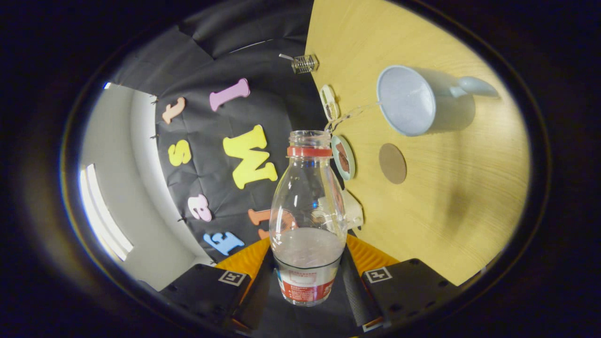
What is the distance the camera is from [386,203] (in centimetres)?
39.1

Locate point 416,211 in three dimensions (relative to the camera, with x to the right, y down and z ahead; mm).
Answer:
(220, 83, 237)

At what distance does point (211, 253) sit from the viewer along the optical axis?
3.569 feet

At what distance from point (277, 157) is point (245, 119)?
0.324 m

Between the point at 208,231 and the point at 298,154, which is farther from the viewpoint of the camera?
the point at 208,231

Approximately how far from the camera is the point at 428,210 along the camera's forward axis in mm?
195

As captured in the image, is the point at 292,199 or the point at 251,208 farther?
the point at 251,208

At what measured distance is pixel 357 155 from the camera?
546 mm

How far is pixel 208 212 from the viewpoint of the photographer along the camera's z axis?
0.968m

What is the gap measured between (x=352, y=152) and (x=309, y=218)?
54.8cm

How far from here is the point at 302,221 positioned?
9.5 centimetres

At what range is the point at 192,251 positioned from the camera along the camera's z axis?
3.902ft

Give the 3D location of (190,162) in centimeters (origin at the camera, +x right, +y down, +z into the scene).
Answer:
(-81.9, -10.1, 87.6)

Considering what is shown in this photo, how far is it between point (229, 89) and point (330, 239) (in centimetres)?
102.7

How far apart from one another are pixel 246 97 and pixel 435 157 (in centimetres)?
91.7

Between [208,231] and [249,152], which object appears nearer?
[249,152]

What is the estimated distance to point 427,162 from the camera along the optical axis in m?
0.184

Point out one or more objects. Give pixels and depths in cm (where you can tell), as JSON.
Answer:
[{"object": "round brown coaster", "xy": [393, 163], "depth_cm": 30.0}, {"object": "thin clear stream", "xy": [352, 112]}, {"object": "wooden table", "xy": [446, 211]}, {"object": "clear bottle", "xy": [307, 206]}, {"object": "light blue cup", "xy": [408, 101], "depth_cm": 10.1}, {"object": "teal-rimmed round disc", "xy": [343, 157], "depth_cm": 57.5}]
